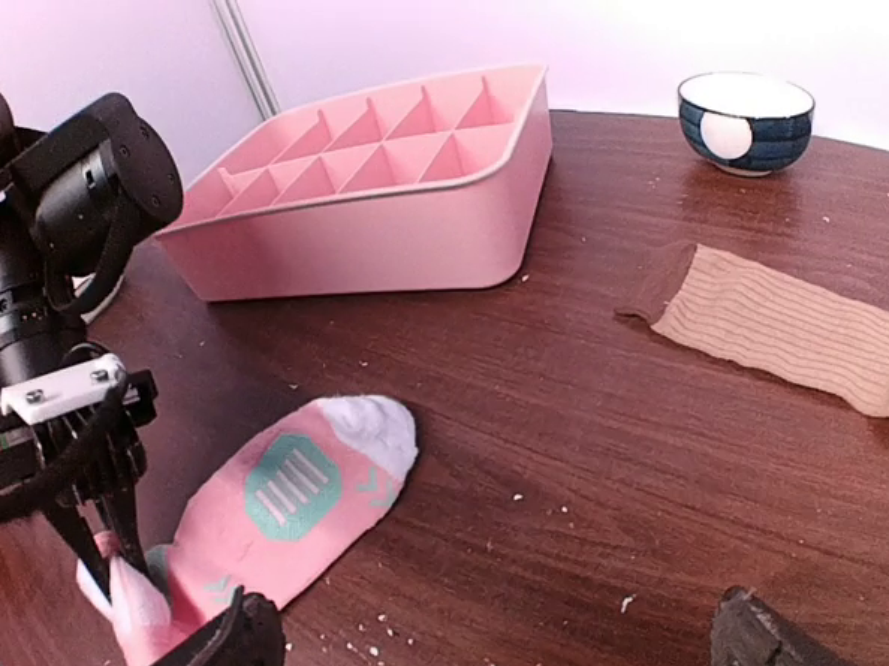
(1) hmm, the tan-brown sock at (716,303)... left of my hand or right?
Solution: My answer: right.
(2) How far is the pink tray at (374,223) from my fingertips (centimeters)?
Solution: 24.0 centimetres.
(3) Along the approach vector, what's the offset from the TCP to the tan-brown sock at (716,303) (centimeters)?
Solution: Around 18.9 centimetres to go.
